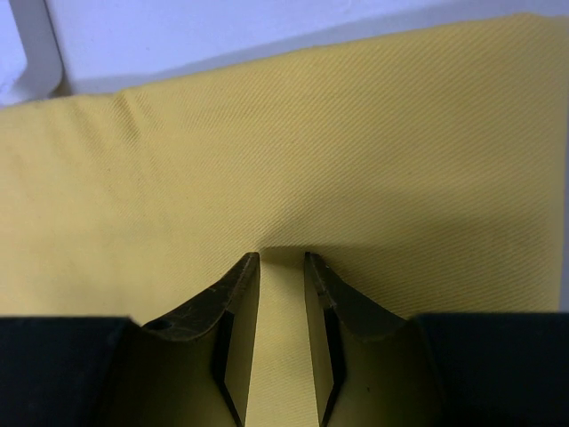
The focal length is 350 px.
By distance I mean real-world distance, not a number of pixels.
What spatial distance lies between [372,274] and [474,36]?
0.086 meters

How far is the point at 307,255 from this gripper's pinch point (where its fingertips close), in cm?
1.4

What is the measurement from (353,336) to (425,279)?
0.076 meters

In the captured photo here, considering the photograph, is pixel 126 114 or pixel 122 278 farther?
pixel 122 278

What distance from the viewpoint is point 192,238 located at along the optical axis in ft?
0.578

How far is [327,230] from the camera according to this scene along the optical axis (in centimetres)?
14.2

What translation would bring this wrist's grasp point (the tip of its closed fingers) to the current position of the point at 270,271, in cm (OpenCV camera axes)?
(-0.5, 0.6, 0.9)

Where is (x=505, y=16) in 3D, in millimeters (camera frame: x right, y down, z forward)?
(65, -56, 100)

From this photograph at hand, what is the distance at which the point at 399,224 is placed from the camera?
12.7cm

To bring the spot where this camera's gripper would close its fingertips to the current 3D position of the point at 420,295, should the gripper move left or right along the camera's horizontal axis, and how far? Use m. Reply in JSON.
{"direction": "right", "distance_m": 0.051}

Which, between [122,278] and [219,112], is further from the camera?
[122,278]

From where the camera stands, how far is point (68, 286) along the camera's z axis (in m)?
0.230

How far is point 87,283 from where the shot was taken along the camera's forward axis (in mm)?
222

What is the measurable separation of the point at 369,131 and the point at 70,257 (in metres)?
0.201

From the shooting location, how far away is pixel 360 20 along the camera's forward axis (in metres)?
0.121

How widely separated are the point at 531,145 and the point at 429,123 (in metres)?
0.030

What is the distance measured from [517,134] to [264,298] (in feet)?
0.383

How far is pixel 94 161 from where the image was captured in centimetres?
19.6

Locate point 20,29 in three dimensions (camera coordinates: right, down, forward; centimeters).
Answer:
(-14.6, -10.2, 19.3)

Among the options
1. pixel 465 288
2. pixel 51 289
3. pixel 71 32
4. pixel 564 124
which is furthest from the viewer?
pixel 51 289

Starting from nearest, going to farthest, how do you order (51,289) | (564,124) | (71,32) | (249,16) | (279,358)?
(564,124), (249,16), (279,358), (71,32), (51,289)

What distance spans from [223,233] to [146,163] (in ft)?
0.185

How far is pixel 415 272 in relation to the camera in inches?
5.01

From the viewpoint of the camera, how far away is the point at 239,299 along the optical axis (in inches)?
3.66

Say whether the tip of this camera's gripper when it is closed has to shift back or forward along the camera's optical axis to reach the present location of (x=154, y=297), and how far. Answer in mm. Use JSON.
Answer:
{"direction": "forward", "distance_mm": 49}

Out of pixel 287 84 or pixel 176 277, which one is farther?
pixel 176 277

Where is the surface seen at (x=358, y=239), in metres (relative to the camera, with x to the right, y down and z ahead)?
(0.030, 0.011, 0.136)
